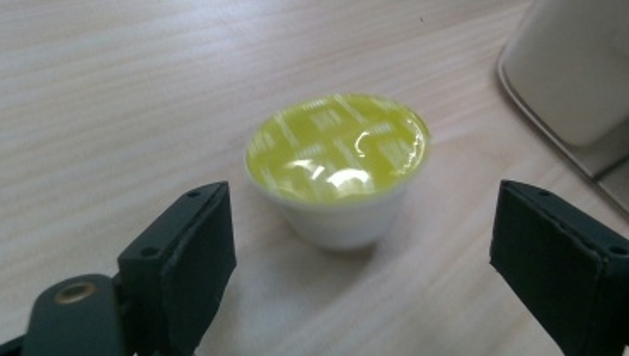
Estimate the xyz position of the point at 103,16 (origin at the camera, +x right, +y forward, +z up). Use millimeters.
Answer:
(-95, 168, 73)

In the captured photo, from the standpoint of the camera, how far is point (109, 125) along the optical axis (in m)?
0.139

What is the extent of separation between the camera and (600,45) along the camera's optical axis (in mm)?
138

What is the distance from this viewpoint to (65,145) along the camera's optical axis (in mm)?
132

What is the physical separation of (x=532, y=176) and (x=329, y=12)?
0.420ft

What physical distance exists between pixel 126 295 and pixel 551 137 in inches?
7.06

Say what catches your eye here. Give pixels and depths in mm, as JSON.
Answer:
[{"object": "white holder", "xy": [597, 53], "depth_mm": 140}, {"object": "wooden table", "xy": [94, 79], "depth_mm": 149}, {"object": "yellow-lidded capsule", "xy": [338, 169], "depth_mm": 98}]

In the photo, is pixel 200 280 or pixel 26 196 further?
pixel 26 196

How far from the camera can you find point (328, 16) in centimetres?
19.3

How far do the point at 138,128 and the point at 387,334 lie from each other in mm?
115

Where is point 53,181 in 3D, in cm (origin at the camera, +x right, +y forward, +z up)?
(-8.7, 12.4, -0.1)

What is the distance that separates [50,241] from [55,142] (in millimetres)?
38

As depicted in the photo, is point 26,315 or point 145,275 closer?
point 145,275

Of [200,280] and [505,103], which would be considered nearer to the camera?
[200,280]

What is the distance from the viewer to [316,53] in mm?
176

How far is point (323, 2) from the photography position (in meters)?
0.198

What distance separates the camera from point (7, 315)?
0.103m

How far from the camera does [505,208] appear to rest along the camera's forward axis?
86 mm
